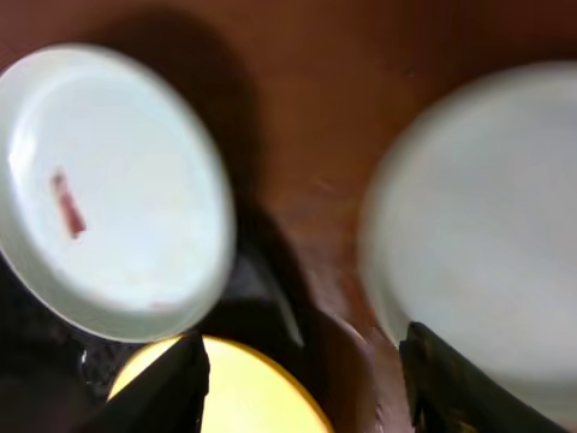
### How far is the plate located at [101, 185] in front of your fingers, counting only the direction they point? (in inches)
7.1

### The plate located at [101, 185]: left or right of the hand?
left

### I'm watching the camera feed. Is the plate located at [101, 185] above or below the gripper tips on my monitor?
above

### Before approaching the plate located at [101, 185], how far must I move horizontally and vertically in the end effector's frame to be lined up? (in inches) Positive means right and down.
[-5.3, 0.9]

